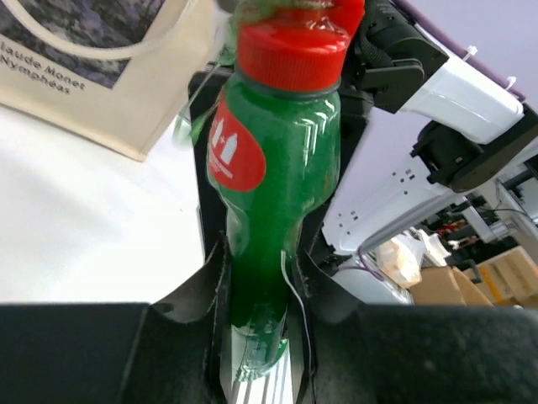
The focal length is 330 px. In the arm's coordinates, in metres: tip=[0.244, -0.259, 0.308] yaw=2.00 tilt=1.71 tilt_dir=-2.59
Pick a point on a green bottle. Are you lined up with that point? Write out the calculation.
Green bottle: pixel (273, 155)
Going straight down, the gripper lands: below the image
Gap right in the image ≈ -0.041 m
Gap up in the image ≈ -0.030 m, after correcting for the viewing angle (in raw pixels, the point is above the landing spot)
Image right, in the arm's axes = (cos(yaw), sin(yaw)) = (cos(2.00), sin(2.00)) = (-0.416, 0.909)
Image up, in the arm's axes = (-sin(yaw), cos(yaw)) = (-0.909, -0.416)
Move = gap right × image right + gap up × image up = -0.041 × (-0.416, 0.909) + (-0.030) × (-0.909, -0.416) = (0.044, -0.025) m
New position = tip + move = (0.244, -0.259) + (0.044, -0.025) = (0.288, -0.284) m
Distance to move = √(0.044² + (-0.025)²) = 0.051 m
Lined up (within 0.02 m)? 0.051 ≥ 0.02, so no
